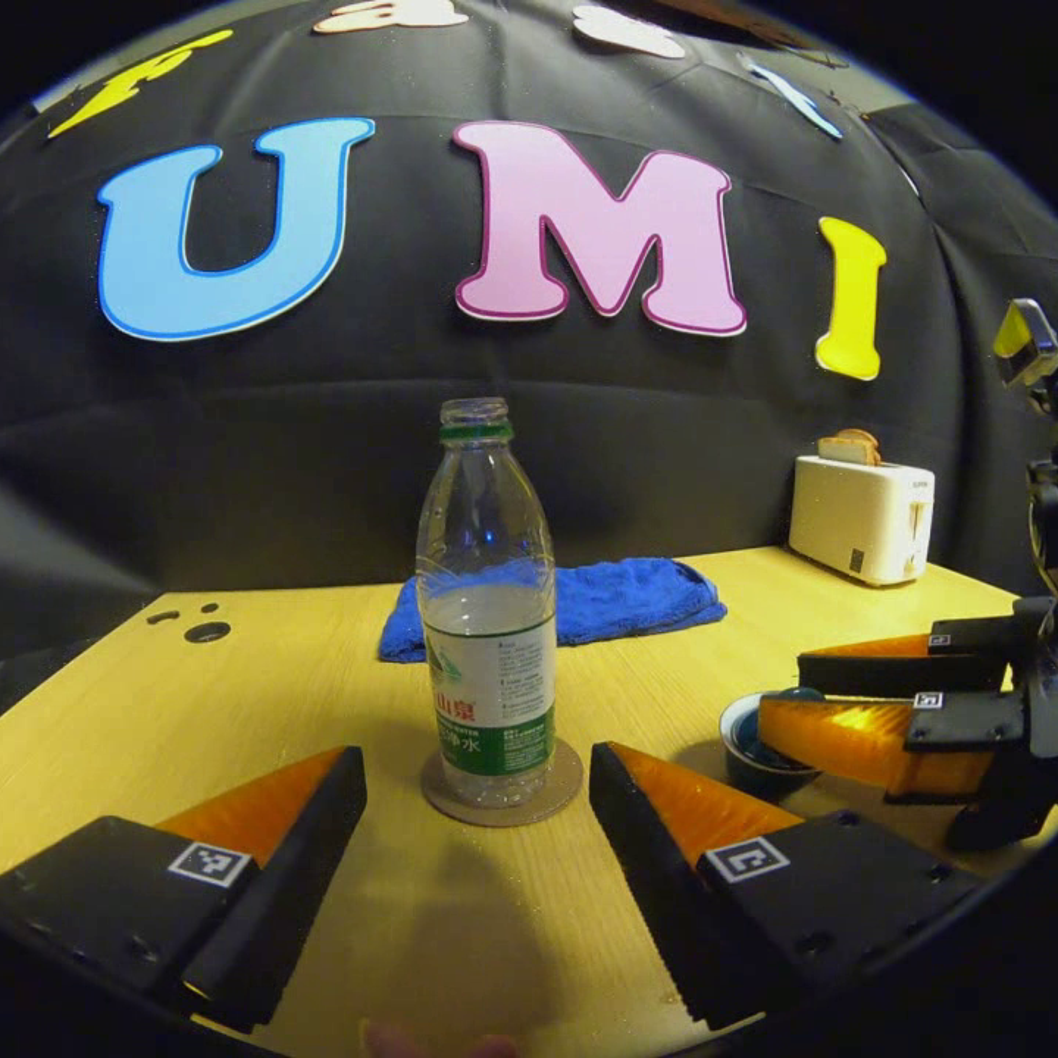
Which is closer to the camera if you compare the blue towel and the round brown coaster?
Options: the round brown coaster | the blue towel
the round brown coaster
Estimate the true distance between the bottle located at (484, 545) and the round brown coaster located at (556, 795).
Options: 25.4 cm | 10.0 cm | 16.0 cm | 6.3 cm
16.0 cm
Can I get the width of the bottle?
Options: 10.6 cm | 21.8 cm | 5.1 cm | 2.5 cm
5.1 cm
